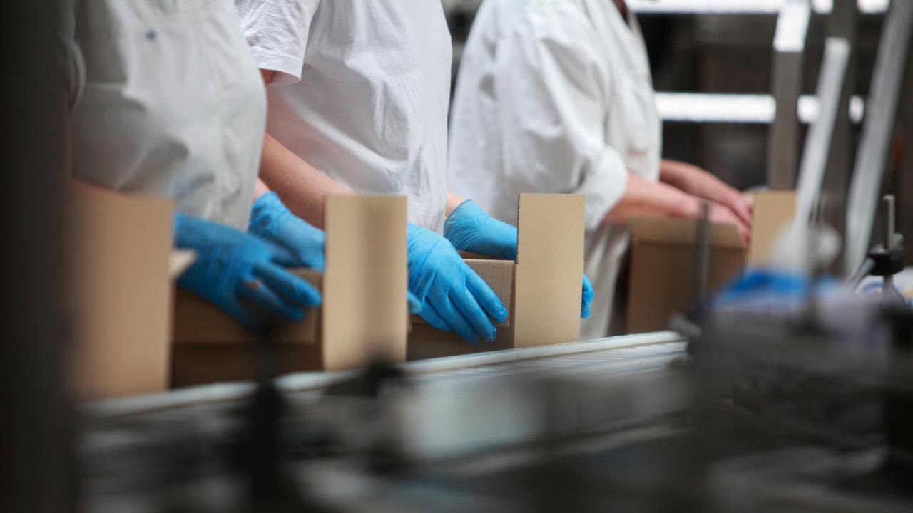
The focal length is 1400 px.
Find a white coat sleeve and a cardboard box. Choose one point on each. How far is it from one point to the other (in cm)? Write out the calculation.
White coat sleeve: at (557, 110), depth: about 241.4 cm
Cardboard box: at (323, 328), depth: about 127.5 cm
Difference across the image: about 43.3 cm
Depth difference = 241.4 - 127.5 = 113.9 cm
Distance = sqrt(difference across the image^2 + depth difference^2) = sqrt(43.3^2 + 113.9^2) = 121.9 cm
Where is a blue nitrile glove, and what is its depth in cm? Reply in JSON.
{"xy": [491, 240], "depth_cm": 177.3}
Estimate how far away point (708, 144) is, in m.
3.480
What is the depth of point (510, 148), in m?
2.434
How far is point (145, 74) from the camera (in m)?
1.332
